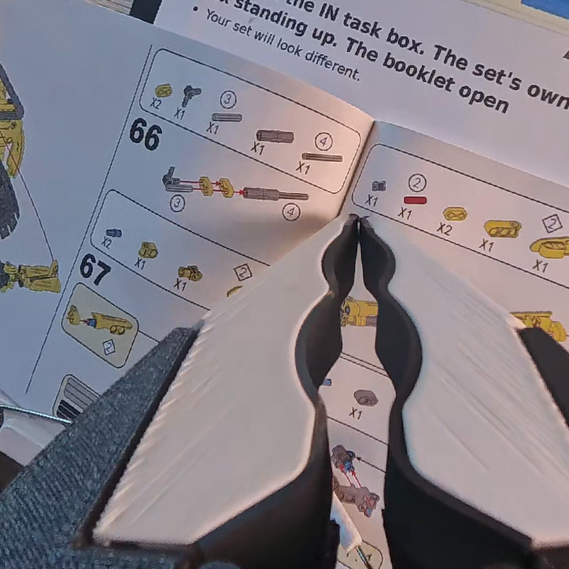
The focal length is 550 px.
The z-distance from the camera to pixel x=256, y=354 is 3.6 in.
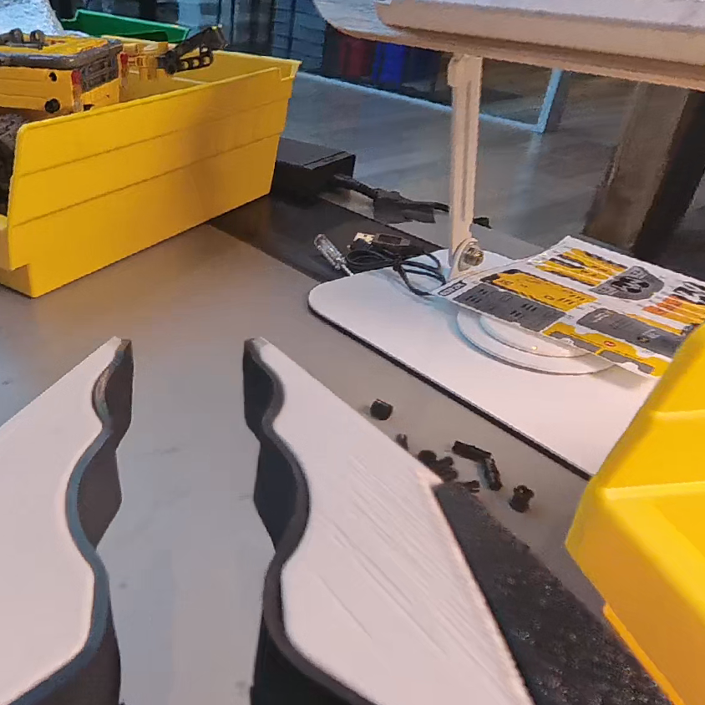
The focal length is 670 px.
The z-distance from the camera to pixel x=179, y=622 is 8.1 in.
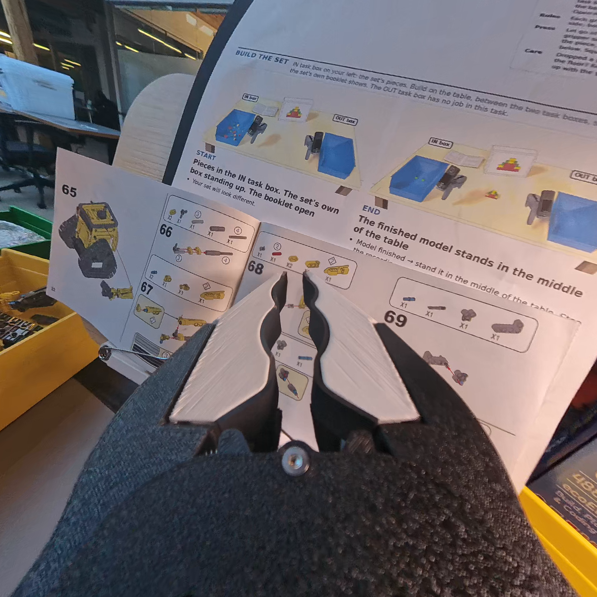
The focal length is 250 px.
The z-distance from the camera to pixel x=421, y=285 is 5.7 in.
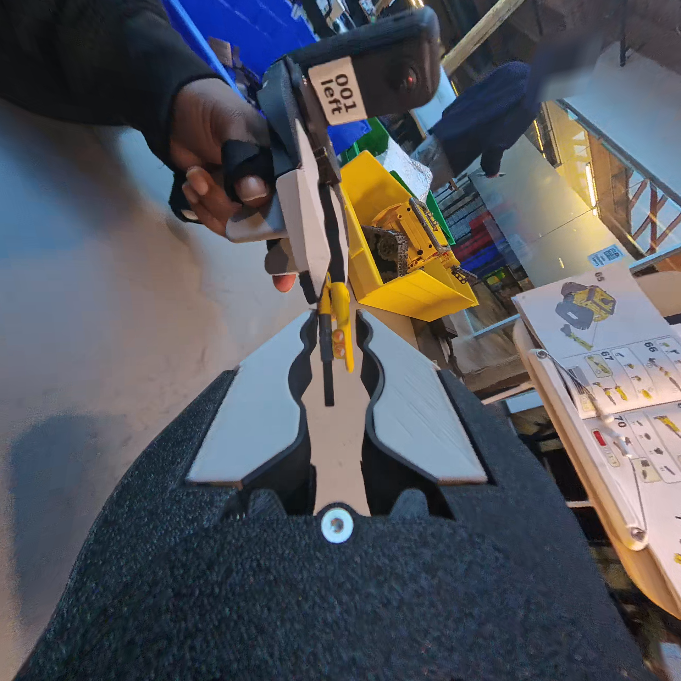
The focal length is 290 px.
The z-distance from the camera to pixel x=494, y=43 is 191.9 in.
